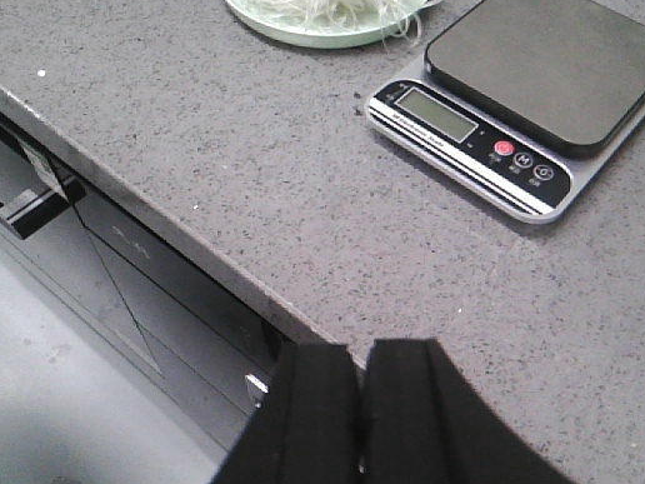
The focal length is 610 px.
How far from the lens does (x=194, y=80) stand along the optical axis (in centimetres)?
44.9

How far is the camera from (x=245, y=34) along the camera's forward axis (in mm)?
480

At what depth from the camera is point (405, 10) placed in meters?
0.46

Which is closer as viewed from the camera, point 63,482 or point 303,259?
point 303,259

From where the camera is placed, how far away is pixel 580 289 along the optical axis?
354 mm

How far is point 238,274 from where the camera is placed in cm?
36.1

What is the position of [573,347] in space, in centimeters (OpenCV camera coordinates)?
(13.6, 5.7, 33.4)

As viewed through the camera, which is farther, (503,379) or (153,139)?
(153,139)

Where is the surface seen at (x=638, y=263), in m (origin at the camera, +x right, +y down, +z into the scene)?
(0.189, 0.013, 0.364)

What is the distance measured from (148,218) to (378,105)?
0.17 metres

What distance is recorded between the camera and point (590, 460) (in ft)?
0.99

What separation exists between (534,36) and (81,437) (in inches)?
43.36

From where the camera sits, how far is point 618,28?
16.97 inches

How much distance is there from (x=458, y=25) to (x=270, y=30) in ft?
0.46

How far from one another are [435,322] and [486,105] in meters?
0.15

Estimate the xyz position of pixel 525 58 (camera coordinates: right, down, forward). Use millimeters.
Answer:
(139, -126, 414)

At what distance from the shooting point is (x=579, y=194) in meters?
0.39

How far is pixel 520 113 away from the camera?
1.263 ft

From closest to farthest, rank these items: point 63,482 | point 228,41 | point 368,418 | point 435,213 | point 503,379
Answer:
point 368,418
point 503,379
point 435,213
point 228,41
point 63,482

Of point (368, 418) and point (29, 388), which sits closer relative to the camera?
point (368, 418)

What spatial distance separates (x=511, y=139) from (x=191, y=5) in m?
0.28

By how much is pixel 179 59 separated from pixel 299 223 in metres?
0.18

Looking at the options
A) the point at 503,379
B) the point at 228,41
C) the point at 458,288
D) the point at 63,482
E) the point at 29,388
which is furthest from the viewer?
the point at 29,388
